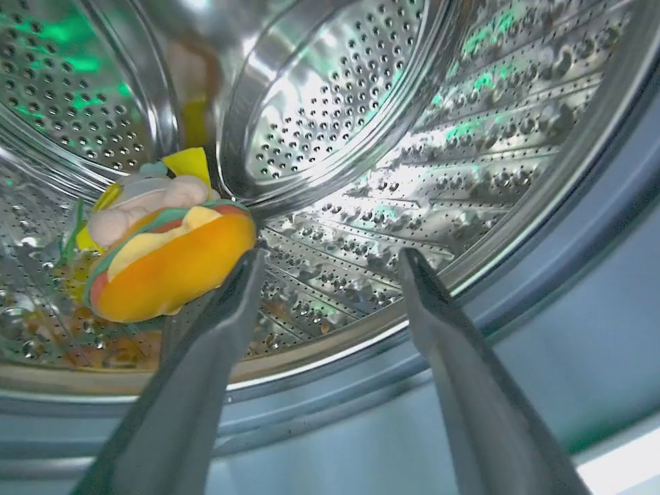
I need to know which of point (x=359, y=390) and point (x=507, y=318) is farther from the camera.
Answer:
Point (x=359, y=390)
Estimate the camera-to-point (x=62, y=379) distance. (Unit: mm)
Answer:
158 mm
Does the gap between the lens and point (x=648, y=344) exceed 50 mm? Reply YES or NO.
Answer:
YES
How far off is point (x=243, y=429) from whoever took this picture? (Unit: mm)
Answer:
177 mm
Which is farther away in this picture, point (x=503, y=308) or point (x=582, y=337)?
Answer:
Point (x=503, y=308)
